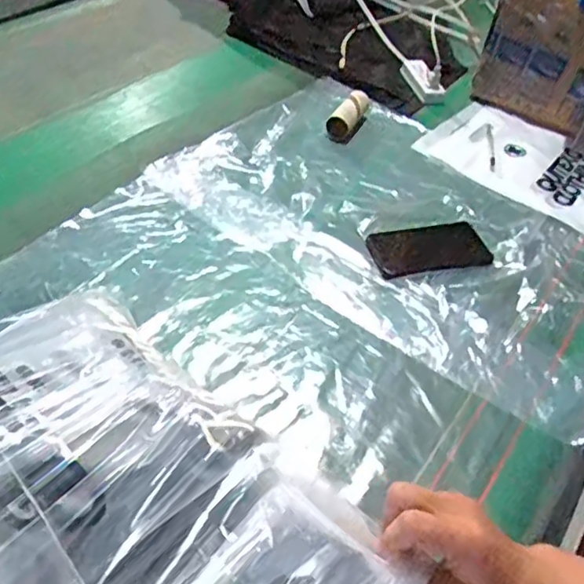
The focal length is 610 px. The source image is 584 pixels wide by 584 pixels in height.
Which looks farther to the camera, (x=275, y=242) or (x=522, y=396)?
(x=275, y=242)

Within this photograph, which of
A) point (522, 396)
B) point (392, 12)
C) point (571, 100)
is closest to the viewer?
point (522, 396)

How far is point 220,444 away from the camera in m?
0.423

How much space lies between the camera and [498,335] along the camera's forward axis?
0.756 meters

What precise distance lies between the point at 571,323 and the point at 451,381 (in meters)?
0.195

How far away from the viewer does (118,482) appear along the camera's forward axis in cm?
39.5

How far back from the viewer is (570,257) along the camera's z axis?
2.840ft

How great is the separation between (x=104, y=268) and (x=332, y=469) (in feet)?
1.274

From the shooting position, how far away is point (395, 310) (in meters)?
0.761

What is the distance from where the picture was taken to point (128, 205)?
0.868 m

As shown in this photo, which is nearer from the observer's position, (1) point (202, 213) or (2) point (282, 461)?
(2) point (282, 461)

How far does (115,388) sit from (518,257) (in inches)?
23.89

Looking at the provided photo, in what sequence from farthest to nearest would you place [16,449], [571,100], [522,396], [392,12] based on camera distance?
[392,12]
[571,100]
[522,396]
[16,449]

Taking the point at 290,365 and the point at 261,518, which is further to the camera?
the point at 290,365

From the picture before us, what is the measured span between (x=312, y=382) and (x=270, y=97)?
0.586 meters

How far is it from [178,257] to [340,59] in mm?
639

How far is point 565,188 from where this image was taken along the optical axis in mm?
980

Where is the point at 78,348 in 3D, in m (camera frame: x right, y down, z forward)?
(-0.162, 0.043, 0.466)

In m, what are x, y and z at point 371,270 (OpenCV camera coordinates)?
(0.105, -0.028, 0.808)

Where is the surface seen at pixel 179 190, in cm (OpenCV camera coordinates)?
(-16.4, -14.8, 89.1)

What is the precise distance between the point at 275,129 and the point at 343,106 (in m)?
0.120

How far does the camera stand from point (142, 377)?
0.452 meters

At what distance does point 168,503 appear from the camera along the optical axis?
1.317 ft
